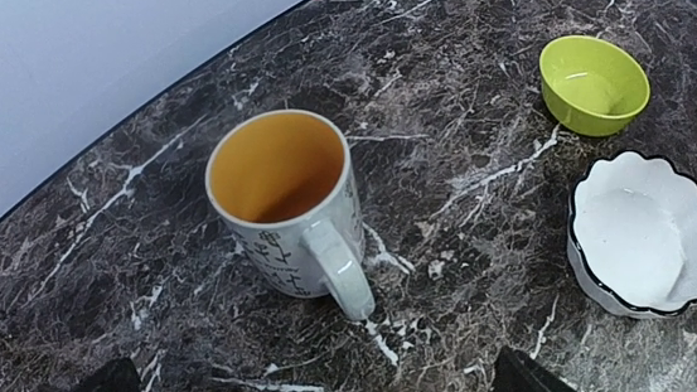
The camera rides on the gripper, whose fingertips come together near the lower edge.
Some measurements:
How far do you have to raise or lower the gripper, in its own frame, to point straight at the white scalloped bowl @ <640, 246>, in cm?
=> 9.1 cm down
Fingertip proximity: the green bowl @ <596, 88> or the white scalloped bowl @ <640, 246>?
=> the white scalloped bowl
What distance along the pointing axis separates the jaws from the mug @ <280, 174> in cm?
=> ~21.0 cm
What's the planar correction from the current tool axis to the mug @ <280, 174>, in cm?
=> 2.3 cm left / 4.7 cm down
